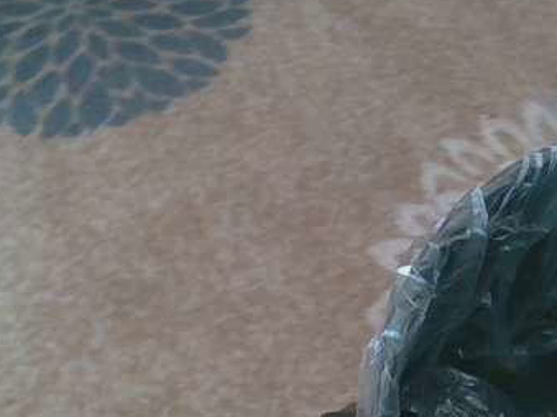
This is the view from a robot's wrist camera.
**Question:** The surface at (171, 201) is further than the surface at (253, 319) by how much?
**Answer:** 73 mm

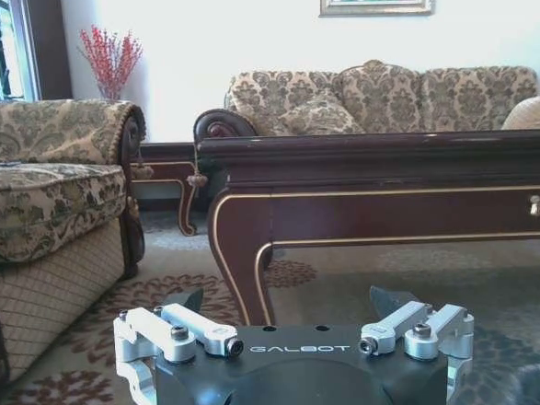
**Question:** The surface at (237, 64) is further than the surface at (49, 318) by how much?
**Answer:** 1791 mm

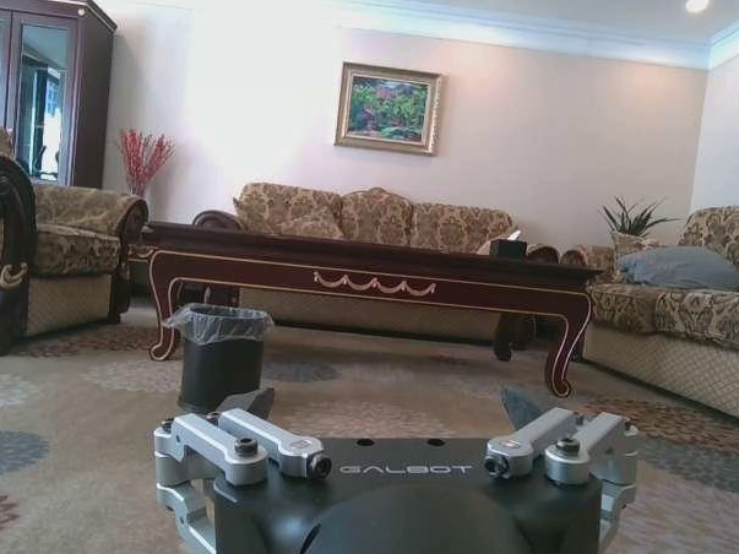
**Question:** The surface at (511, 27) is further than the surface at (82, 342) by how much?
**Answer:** 1943 mm

